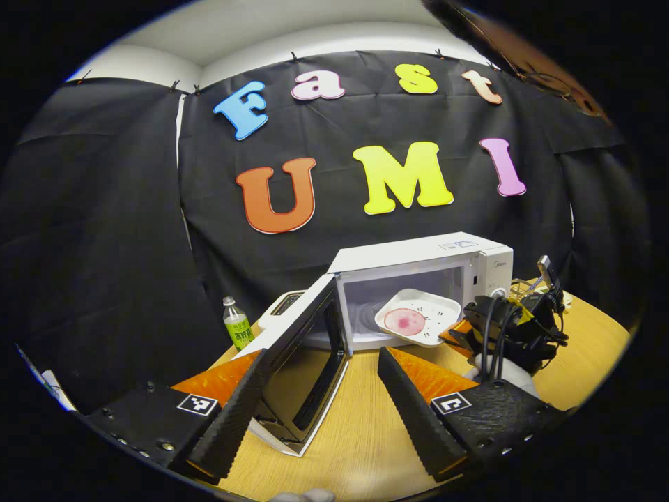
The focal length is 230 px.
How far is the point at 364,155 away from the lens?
0.730 meters

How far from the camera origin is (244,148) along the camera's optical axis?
72.7 cm

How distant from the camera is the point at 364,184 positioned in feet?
2.442

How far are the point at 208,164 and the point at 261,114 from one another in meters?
0.314

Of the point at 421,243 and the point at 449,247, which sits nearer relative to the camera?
the point at 449,247

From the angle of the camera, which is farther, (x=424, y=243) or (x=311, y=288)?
(x=424, y=243)

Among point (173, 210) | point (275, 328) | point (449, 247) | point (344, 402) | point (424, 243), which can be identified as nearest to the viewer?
point (275, 328)

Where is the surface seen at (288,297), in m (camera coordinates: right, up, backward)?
(-0.115, -0.131, -0.535)

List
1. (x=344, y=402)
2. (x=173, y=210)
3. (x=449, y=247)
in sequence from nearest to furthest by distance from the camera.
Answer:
(x=344, y=402) → (x=449, y=247) → (x=173, y=210)

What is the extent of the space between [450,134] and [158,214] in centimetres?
115.2

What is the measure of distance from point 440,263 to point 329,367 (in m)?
0.308

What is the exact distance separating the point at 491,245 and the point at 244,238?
75.3 cm

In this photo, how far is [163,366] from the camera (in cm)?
51.7

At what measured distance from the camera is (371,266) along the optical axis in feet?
1.350

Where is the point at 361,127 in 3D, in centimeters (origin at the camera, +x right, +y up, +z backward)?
(10.3, 52.9, -71.6)

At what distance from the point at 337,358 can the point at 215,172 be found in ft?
2.697

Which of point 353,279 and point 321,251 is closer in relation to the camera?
point 353,279

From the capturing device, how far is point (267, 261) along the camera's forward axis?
76.6cm

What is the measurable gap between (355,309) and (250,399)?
20.64 inches

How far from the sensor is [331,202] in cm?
75.4

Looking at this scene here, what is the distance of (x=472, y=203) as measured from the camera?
2.299 feet

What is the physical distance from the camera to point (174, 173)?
25.88 inches

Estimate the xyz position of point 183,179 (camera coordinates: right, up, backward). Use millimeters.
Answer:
(-611, 334, -713)
